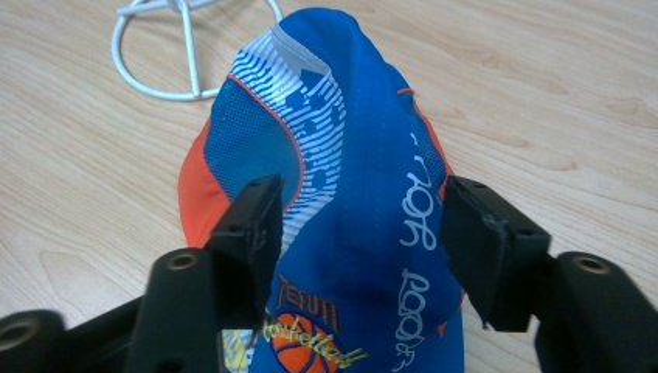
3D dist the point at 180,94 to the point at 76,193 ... 9.7 cm
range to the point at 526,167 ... 22.9 cm
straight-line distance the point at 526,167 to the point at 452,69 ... 9.4 cm
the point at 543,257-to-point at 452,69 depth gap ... 19.4 cm
